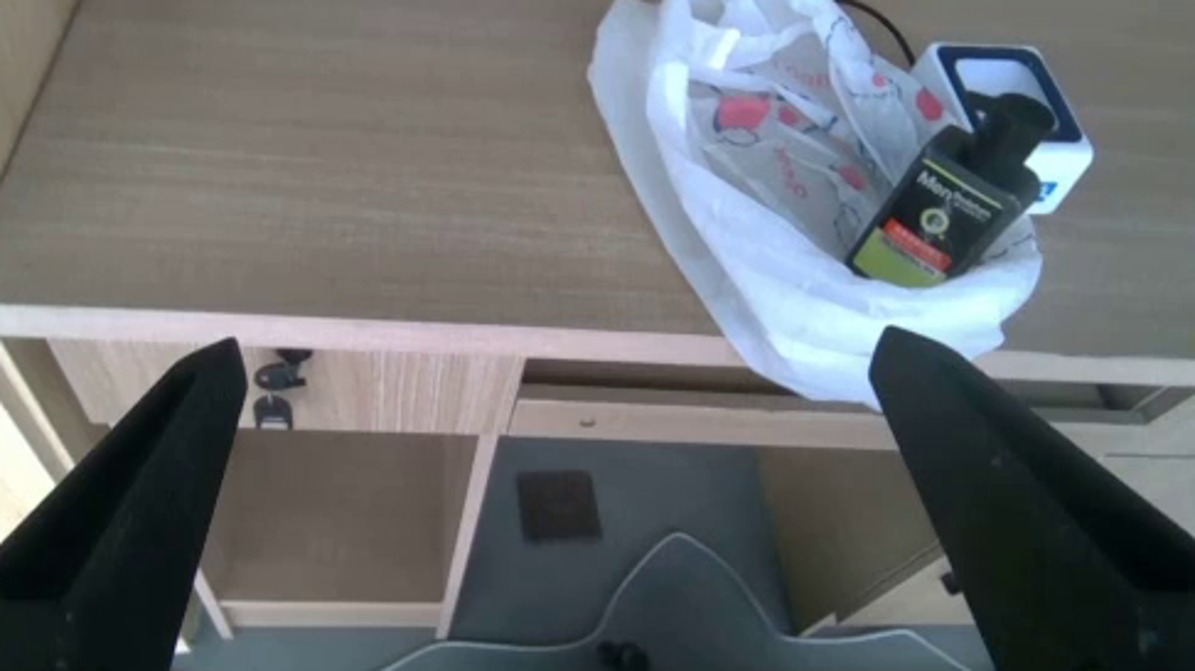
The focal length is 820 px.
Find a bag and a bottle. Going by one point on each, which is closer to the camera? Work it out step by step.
Bag: at (770, 124), depth ≈ 59.8 cm
Bottle: at (967, 185), depth ≈ 44.9 cm
Compare the depths: 44.9 < 59.8
Closer: bottle
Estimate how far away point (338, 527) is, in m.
1.006
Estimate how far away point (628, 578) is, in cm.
112.8
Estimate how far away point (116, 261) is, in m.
0.453
